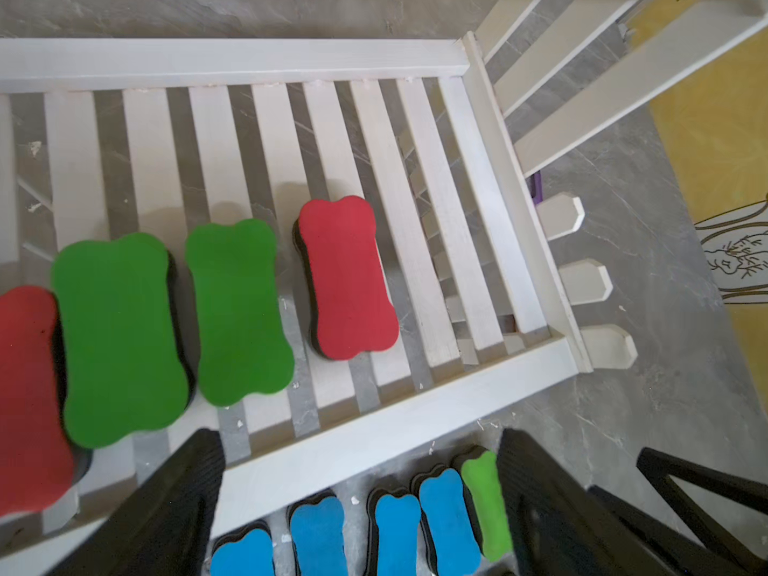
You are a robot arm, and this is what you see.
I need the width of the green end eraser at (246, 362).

3.2 cm

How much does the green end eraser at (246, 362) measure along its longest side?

6.6 cm

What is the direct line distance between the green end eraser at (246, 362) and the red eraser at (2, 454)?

7.8 cm

